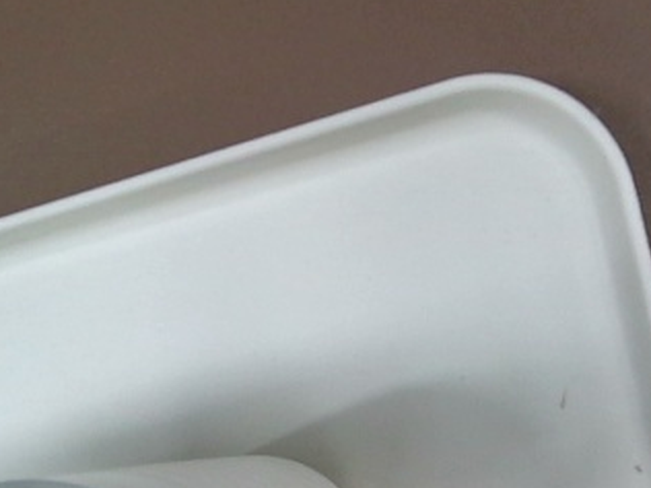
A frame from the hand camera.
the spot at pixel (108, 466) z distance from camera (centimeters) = 21.3
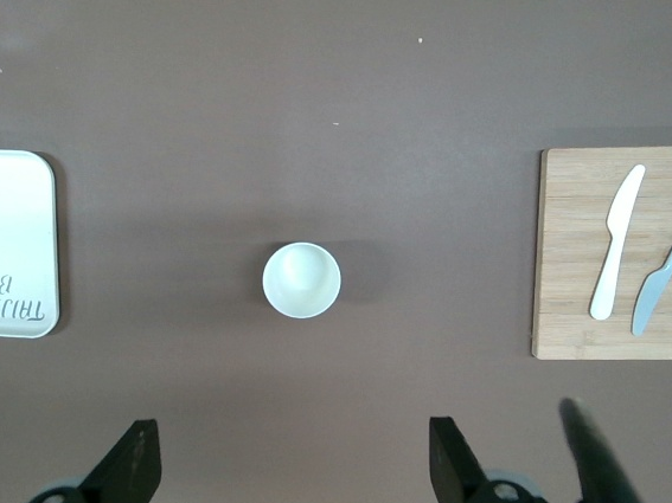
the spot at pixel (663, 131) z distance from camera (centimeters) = 51.0
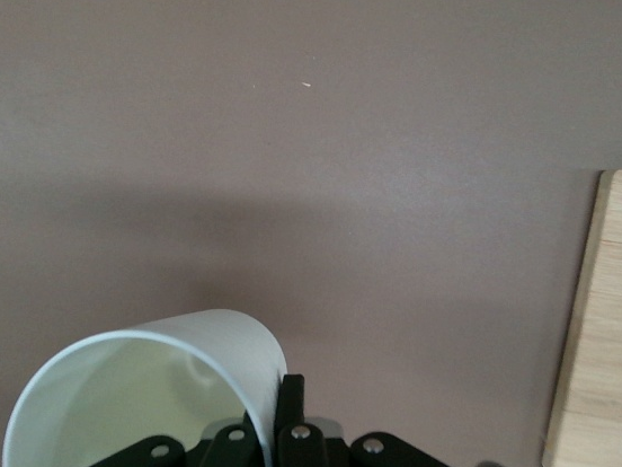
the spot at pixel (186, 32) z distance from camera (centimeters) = 32.6
